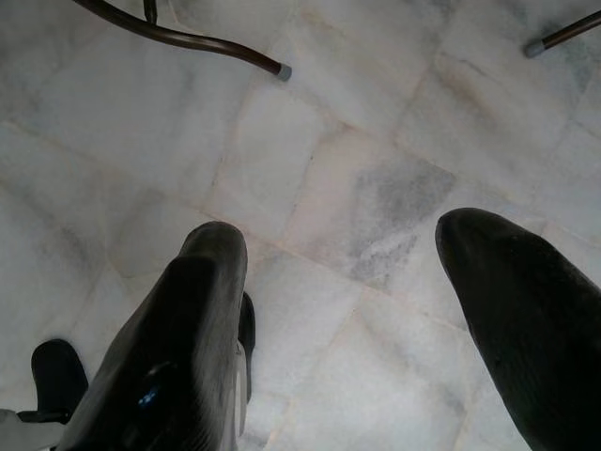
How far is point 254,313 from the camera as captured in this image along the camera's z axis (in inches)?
25.19

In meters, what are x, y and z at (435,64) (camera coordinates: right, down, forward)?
(0.248, -0.291, 0.693)

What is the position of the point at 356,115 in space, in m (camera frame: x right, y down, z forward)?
(0.100, -0.192, 0.676)

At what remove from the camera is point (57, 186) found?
64.2 cm

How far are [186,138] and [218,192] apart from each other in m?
0.110

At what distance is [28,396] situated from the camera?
2.004 feet

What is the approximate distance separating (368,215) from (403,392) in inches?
12.00

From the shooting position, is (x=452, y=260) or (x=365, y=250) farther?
(x=365, y=250)

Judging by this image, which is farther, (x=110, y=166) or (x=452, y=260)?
(x=110, y=166)

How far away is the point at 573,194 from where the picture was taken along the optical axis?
0.683 meters

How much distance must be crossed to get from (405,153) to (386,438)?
488 mm

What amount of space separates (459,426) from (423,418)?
6.4cm

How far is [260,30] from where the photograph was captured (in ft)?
2.236

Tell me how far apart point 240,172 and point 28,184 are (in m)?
0.361

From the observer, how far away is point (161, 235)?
2.106 ft

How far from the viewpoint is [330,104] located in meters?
0.675

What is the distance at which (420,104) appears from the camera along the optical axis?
2.243 ft

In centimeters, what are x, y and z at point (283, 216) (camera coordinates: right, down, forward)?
(-3.0, -1.0, 65.4)

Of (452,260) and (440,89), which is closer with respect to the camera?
(452,260)

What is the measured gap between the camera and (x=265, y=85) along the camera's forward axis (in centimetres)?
67.2

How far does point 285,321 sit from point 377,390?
193 mm
